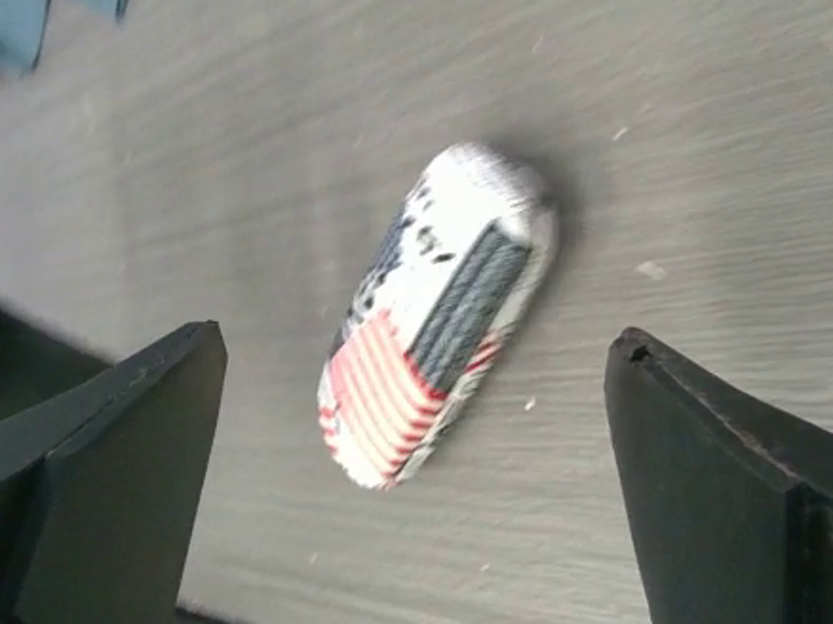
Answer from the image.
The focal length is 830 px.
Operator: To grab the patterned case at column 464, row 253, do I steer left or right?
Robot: Going by the photo, right.
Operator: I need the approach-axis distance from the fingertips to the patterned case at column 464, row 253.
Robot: 10.7 centimeters.
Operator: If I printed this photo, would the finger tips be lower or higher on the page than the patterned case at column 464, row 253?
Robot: In the photo, the finger tips appear lower than the patterned case at column 464, row 253.
